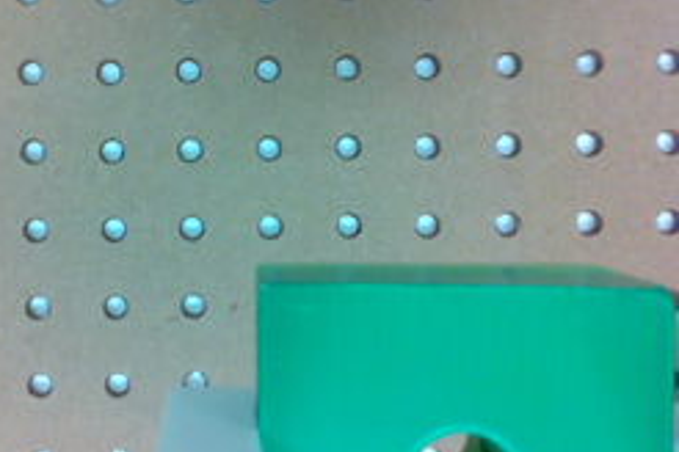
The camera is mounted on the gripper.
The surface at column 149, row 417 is 0.0 centimetres above the table.
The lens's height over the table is 27.1 centimetres.
